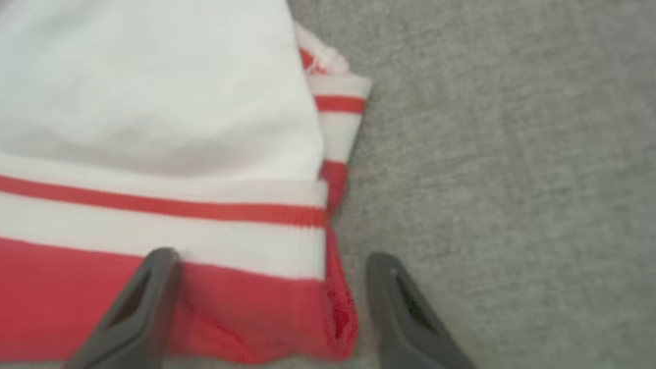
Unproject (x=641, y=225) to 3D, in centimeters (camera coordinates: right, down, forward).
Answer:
(5.7, 0.8, 9.3)

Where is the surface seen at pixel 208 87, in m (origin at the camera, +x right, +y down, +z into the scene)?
(-0.026, -0.021, 0.106)

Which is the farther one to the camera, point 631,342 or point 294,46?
point 294,46

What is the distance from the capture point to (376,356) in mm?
91

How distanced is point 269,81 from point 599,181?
0.067 m

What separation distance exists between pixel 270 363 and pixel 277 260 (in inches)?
0.84

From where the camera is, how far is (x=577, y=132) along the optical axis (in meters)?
0.101

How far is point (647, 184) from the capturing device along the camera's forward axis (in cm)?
9.6

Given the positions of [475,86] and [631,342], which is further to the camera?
[475,86]

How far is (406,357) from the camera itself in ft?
0.260

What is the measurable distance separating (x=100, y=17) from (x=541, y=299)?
113 millimetres

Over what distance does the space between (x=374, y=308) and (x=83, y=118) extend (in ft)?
0.242

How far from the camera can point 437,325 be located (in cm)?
8.3

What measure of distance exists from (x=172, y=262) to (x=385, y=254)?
0.041 metres

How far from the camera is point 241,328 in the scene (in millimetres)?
93

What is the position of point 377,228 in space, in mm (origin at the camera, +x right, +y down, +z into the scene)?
(10, 9, 98)

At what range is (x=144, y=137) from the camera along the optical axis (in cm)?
10.2

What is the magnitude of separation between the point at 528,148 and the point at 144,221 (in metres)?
0.079

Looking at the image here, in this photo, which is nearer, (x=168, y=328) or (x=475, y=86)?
(x=168, y=328)

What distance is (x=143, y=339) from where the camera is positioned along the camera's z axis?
7.5 centimetres

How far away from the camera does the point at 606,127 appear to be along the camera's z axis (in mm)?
101
